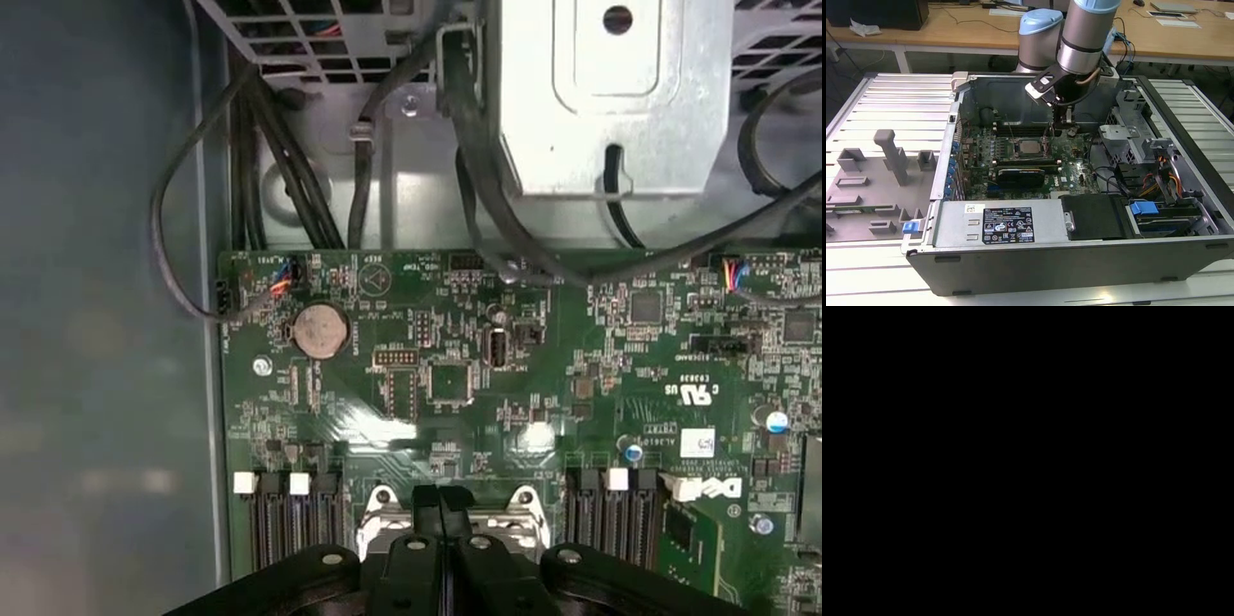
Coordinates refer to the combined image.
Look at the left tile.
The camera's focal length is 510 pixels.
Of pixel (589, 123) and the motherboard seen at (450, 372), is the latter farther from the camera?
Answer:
Yes.
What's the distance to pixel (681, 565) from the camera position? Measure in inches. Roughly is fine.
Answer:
7 inches.
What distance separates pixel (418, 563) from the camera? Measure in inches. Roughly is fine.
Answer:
4 inches.
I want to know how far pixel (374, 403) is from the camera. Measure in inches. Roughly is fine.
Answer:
8 inches.
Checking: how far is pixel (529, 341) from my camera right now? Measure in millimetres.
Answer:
193 millimetres.
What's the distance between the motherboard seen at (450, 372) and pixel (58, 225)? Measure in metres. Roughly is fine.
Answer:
0.13 metres.
